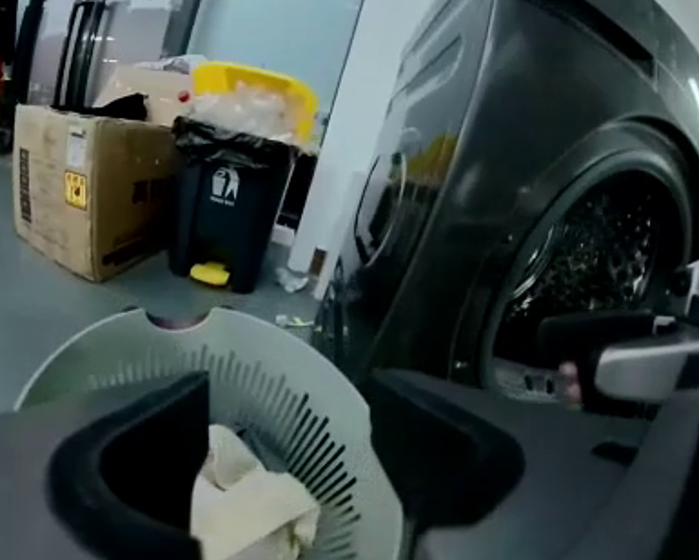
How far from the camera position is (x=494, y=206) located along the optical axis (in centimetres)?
23.9

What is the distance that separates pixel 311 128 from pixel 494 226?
0.738m

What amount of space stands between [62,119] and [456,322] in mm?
952

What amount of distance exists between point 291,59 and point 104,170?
3.580ft

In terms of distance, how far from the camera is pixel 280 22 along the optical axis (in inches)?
39.19

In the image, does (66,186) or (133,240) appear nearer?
(66,186)

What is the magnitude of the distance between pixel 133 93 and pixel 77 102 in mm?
1071

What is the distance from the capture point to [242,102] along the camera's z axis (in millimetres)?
603

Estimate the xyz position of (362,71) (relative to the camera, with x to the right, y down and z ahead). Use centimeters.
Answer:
(7.9, -77.1, 86.2)

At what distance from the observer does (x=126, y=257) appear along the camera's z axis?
70.2cm

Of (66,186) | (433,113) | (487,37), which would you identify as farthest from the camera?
(66,186)

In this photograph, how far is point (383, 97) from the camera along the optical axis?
90.9cm

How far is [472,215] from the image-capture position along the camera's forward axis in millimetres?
243

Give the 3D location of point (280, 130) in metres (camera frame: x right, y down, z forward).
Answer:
(-0.185, -0.425, 0.683)

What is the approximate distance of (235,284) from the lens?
34.93 inches

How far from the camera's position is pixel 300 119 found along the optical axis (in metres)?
0.736

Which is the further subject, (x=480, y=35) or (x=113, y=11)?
(x=113, y=11)

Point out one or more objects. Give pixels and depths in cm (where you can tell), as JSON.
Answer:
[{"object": "black bin", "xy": [229, 208], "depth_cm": 74.6}, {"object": "basket", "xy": [311, 404]}, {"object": "cardboard box", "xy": [84, 188], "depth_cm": 46.9}, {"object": "clothes", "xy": [251, 517]}]
